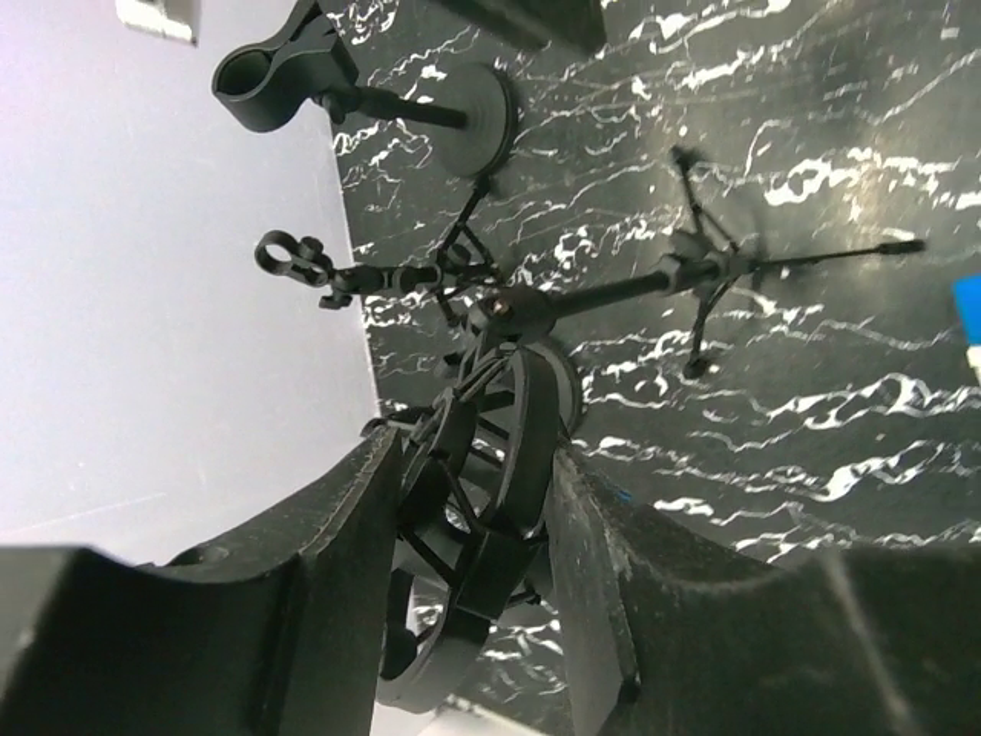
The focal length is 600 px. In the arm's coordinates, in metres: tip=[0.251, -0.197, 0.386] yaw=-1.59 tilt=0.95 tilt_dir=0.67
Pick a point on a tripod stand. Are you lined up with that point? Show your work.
Tripod stand: pixel (707, 272)
Going straight down, the gripper lands at: (477, 444)
Offset right in the picture: about -0.048 m (measured parallel to the ground, though from here the point appears right of the landing spot)
Offset up in the picture: about 0.037 m
Picture right, in the arm's axes = (cos(yaw), sin(yaw)) = (cos(-1.59), sin(-1.59)) = (-0.019, -1.000)
Picture up, in the arm's axes = (-sin(yaw), cos(yaw)) = (1.000, -0.019)
Move = offset right * picture right + offset up * picture up = -0.048 * (-0.019, -1.000) + 0.037 * (1.000, -0.019) = (0.038, 0.047) m
Target = tip + move = (0.251, -0.197) + (0.038, 0.047) = (0.289, -0.150) m
Length of the move = sqrt(0.038^2 + 0.047^2) = 0.060 m
Lined up (within 0.02 m)? 0.060 >= 0.02, so no
